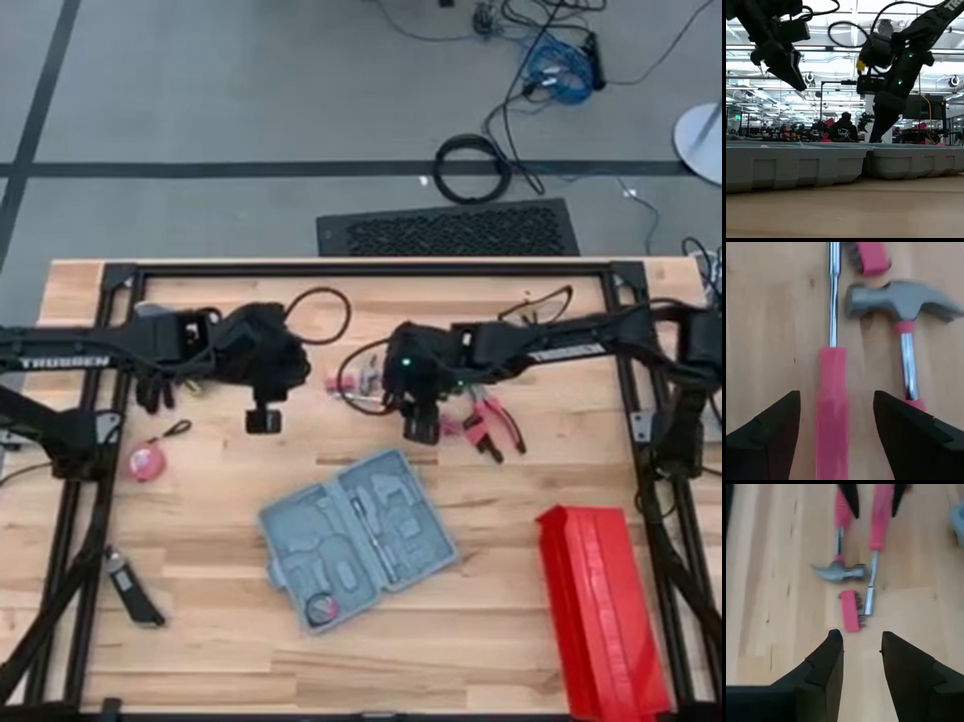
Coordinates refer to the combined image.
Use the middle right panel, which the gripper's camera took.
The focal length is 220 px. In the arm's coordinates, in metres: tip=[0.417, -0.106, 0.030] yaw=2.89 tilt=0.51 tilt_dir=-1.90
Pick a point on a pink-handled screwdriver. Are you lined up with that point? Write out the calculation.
Pink-handled screwdriver: pixel (832, 406)
Going straight down, the gripper lands at: (832, 397)
Gap right in the image ≈ 0.001 m
Gap up in the image ≈ -0.006 m
Image right, in the arm's axes = (cos(yaw), sin(yaw)) = (cos(2.89), sin(2.89)) = (-0.969, 0.249)
Image up, in the arm's axes = (-sin(yaw), cos(yaw)) = (-0.249, -0.969)
Move = gap right × image right + gap up × image up = 0.001 × (-0.969, 0.249) + (-0.006) × (-0.249, -0.969) = (0.001, 0.006) m
Goal = tip + move = (0.417, -0.106) + (0.001, 0.006) = (0.418, -0.100) m
Distance to move = √(0.001² + 0.006²) = 0.006 m
Lined up (within 0.02 m)? 0.006 < 0.02, so yes
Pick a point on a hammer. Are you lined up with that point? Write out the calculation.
Hammer: pixel (904, 308)
Going straight down, the gripper lands at: (832, 397)
Gap right in the image ≈ 0.046 m
Gap up in the image ≈ 0.056 m
Image right, in the arm's axes = (cos(yaw), sin(yaw)) = (cos(2.89), sin(2.89)) = (-0.969, 0.249)
Image up, in the arm's axes = (-sin(yaw), cos(yaw)) = (-0.249, -0.969)
Move = gap right × image right + gap up × image up = 0.046 × (-0.969, 0.249) + 0.056 × (-0.249, -0.969) = (-0.059, -0.043) m
Goal = tip + move = (0.417, -0.106) + (-0.059, -0.043) = (0.358, -0.149) m
Distance to move = √((-0.059)² + (-0.043)²) = 0.073 m
Lined up (within 0.02 m)? 0.073 ≥ 0.02, so no
